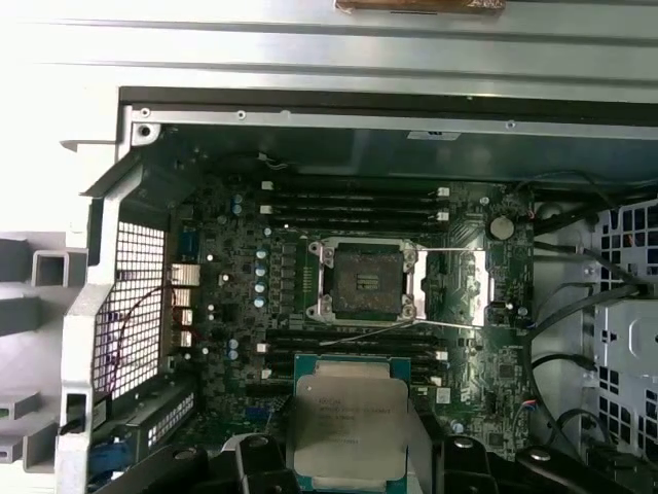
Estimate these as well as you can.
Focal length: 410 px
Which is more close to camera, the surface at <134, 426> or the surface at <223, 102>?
The surface at <223, 102>.
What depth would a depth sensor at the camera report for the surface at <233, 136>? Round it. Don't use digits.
Twenty-six centimetres.
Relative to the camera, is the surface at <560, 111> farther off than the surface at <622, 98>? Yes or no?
No.
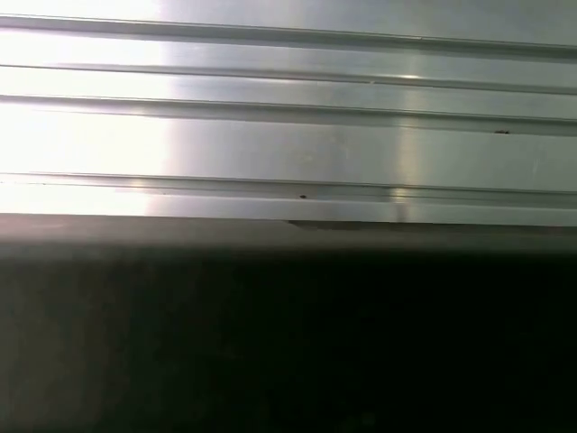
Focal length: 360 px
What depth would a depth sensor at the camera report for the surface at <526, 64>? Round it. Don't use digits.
Nineteen centimetres.
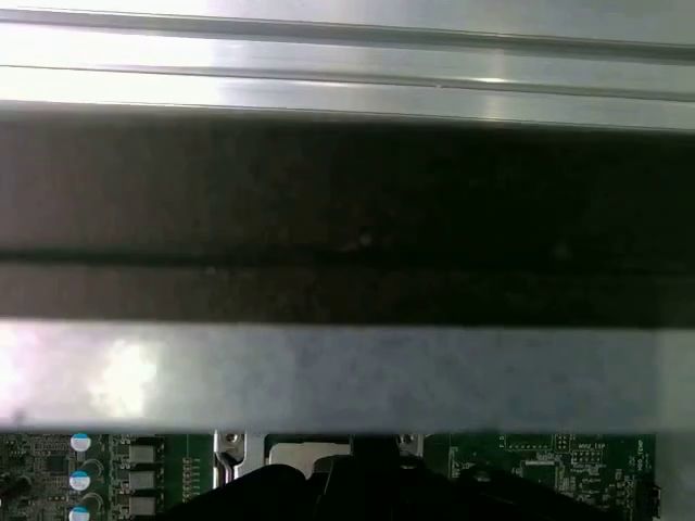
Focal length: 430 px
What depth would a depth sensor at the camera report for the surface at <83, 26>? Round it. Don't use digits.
Nineteen centimetres.
